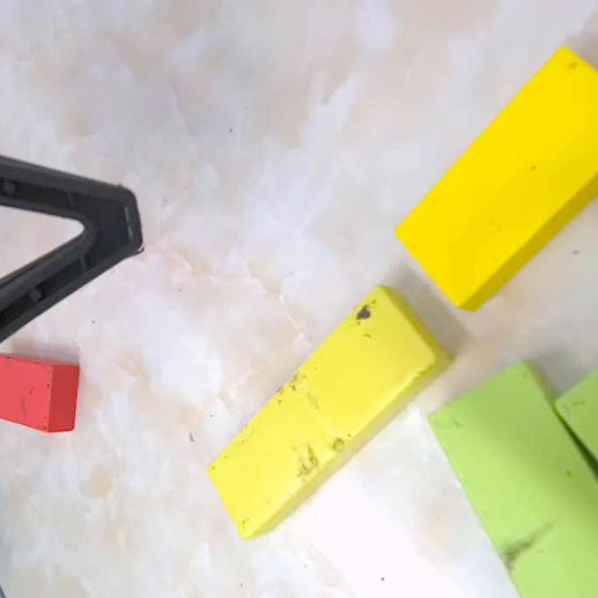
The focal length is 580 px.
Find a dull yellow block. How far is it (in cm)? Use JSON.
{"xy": [381, 355], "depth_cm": 17.2}
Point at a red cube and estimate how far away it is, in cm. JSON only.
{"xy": [28, 388], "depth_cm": 28.0}
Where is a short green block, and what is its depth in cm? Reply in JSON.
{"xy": [589, 580], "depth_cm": 13.8}
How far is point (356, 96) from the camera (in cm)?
19.9
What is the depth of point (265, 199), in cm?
21.9
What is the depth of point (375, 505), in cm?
18.6
